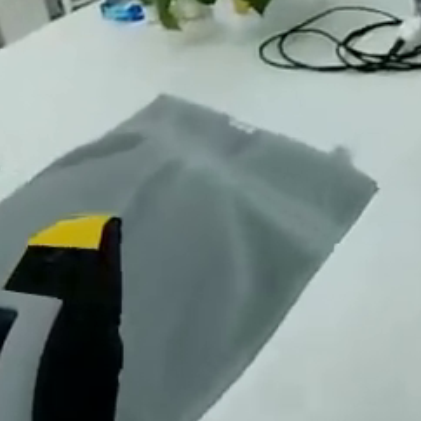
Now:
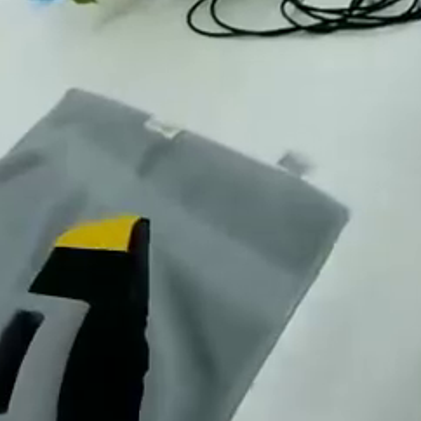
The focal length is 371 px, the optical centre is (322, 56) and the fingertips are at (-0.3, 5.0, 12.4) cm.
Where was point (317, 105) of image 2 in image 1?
[361, 119]
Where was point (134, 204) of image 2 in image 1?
[221, 175]
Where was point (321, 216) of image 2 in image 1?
[357, 187]
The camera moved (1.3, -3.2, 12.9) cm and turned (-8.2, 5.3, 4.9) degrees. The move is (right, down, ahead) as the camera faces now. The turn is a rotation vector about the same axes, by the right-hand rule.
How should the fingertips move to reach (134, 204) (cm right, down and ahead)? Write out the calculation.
Match in image 1: (221, 175)
Lens distortion: too large to triangulate
Estimated depth ≈ 24.2 cm
Right of the camera ≈ -14.4 cm
Down from the camera ≈ 11.4 cm
From the fingertips = (right, down, depth) − fingertips = (-14.4, 11.4, 24.2) − (-0.3, 5.0, 12.4) = (-14.1, 6.4, 11.8) cm
Between the fingers? no
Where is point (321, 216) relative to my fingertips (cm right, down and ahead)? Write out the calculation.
Match in image 1: (357, 187)
Lens distortion: noticeable, but triangulation still works here
Corrected for the turn = (357, 187) rotated by (8.2, -5.3, -4.9) degrees = (330, 127)
Parallax in y = 127 − 216 = -89 px
Pixels from centre = 127 − 56 = 71 px
Depth = (focal length × move down − pixels from centre × move ahead) / parallax = (371 × (-3.2) − 71 × 12.9) / (-89) = (-1187.2 − 915.9) / (-89) = -2103.1 / (-89) = 23.6 cm
Right of the camera ≈ -0.1 cm
Down from the camera ≈ 11.0 cm
From the fingertips = (right, down, depth) − fingertips = (-0.1, 11.0, 23.6) − (-0.3, 5.0, 12.4) = (0.2, 6.0, 11.2) cm
Between the fingers? no
